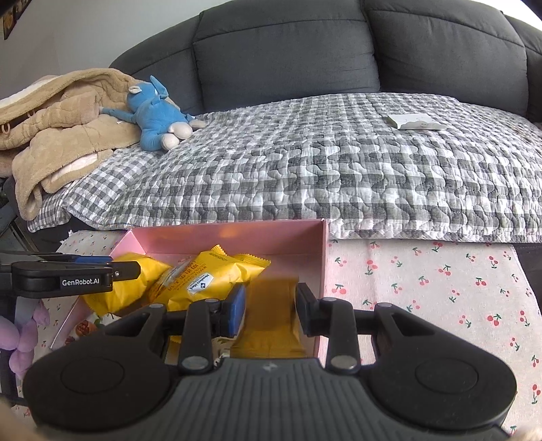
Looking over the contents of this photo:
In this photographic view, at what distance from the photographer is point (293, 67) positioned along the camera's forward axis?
61.2cm

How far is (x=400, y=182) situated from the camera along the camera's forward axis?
0.249 meters

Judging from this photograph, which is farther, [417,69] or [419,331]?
[417,69]

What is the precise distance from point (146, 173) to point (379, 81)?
690 mm

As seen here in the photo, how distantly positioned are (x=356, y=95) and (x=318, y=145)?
1.278 ft

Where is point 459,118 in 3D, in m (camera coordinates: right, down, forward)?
(0.378, -0.222, 0.356)

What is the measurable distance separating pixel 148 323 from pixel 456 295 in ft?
0.809

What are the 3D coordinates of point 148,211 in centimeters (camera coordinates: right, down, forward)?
(-18.9, -3.0, 36.4)

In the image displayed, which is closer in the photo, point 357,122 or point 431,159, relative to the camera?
point 431,159

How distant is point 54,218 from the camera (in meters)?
0.518

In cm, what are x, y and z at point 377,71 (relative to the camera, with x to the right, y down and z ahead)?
(33.1, -48.2, 60.4)

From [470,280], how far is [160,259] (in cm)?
36.7

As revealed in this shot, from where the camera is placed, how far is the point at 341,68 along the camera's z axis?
58.8 centimetres

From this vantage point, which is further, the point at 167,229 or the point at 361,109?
the point at 361,109

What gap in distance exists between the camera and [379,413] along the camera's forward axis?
1.48 inches

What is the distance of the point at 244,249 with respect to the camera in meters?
0.276

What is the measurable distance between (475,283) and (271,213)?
24.3 centimetres

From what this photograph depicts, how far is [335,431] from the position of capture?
35 mm

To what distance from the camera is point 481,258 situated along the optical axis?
205mm

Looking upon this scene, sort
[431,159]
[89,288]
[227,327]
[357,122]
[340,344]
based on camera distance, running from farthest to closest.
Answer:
[357,122] → [431,159] → [89,288] → [227,327] → [340,344]

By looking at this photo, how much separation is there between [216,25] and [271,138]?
2.029ft

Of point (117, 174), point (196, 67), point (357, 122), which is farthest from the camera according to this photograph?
point (196, 67)

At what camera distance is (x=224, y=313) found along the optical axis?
9.8 centimetres
